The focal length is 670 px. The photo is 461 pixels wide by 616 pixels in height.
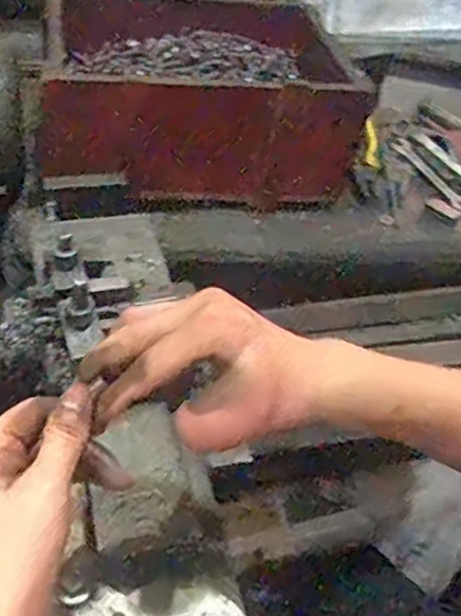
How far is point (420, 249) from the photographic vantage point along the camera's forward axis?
0.813 meters

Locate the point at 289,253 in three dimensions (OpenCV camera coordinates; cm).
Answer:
(6.8, -6.6, 80.0)

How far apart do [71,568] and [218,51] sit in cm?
58.5

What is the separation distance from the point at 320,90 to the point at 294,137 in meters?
0.070

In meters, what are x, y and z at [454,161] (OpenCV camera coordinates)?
(0.295, -0.197, 0.916)

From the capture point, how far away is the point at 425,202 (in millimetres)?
852

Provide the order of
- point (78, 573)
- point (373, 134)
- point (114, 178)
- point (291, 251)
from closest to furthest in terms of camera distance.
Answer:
1. point (78, 573)
2. point (114, 178)
3. point (291, 251)
4. point (373, 134)

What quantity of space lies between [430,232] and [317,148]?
6.57 inches

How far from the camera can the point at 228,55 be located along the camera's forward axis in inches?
30.68

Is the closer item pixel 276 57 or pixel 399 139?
pixel 276 57

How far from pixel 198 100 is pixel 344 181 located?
0.676 ft

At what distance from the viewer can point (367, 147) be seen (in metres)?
0.875

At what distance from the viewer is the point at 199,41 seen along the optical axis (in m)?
0.816

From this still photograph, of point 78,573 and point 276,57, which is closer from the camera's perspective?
point 78,573

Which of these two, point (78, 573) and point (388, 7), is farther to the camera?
point (388, 7)

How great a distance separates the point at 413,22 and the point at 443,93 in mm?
113

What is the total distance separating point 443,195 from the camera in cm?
86.7

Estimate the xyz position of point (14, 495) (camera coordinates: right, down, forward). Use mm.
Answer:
(-99, 85, 309)

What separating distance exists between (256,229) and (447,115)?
1.251 feet

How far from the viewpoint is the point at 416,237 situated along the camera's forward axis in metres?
0.819

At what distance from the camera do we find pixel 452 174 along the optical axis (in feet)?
2.947

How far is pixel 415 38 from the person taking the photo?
100.9 centimetres

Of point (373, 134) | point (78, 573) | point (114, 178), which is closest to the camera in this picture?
point (78, 573)
